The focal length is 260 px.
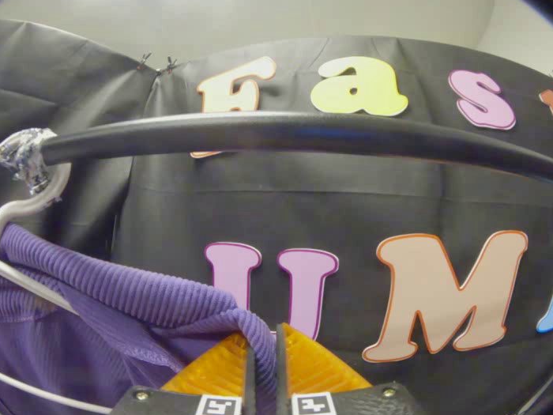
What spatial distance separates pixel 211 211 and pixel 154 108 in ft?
1.87

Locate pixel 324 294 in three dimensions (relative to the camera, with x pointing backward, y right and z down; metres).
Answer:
(-0.470, 0.098, 0.198)

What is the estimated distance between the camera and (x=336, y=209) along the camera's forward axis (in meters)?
0.49

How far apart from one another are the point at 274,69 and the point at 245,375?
0.79 metres

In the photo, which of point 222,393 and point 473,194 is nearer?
point 222,393

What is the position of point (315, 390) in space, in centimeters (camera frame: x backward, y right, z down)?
(-7.3, 1.7, 8.1)

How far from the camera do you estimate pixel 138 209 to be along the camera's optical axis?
2.123ft

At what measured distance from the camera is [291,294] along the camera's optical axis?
0.49m

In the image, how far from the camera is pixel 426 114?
0.48 meters

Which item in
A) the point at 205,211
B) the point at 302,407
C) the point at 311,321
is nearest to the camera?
the point at 302,407

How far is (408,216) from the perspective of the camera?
43.7 cm

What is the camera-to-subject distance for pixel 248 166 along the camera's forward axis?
0.58 metres

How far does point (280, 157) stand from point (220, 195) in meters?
0.17

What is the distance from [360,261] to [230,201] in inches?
12.81

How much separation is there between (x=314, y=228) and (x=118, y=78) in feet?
2.91

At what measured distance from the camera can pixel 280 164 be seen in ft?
1.82

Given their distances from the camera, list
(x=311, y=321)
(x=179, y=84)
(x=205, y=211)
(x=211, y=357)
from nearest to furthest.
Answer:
(x=211, y=357)
(x=311, y=321)
(x=205, y=211)
(x=179, y=84)

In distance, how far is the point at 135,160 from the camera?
2.271 ft

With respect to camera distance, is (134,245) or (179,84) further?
(179,84)

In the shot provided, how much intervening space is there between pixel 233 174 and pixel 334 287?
369 mm

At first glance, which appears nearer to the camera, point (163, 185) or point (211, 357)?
point (211, 357)

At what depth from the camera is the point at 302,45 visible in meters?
0.66

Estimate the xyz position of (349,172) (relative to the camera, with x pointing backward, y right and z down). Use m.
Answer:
(-0.498, 0.151, -0.082)
